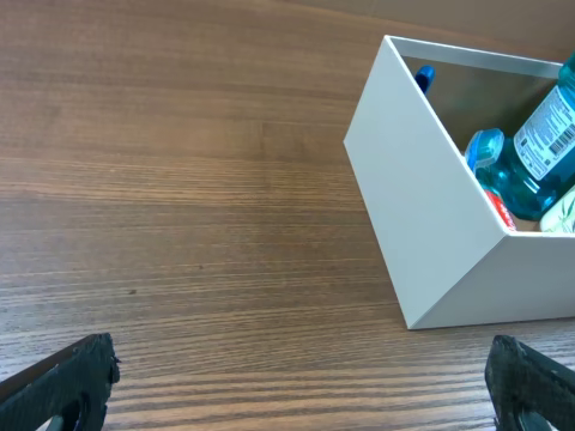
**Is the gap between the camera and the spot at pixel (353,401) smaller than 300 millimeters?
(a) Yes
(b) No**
a

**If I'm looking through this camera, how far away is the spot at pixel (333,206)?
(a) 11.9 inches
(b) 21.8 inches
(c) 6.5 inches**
a

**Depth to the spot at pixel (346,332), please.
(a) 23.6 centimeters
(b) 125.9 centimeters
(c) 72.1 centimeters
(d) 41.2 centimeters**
a

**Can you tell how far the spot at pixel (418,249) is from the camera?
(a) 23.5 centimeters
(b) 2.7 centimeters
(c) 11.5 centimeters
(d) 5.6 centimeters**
a

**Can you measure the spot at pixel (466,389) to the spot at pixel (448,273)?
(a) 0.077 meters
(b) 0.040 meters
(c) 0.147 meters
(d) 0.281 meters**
a

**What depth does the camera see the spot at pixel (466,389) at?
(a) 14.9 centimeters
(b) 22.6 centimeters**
b

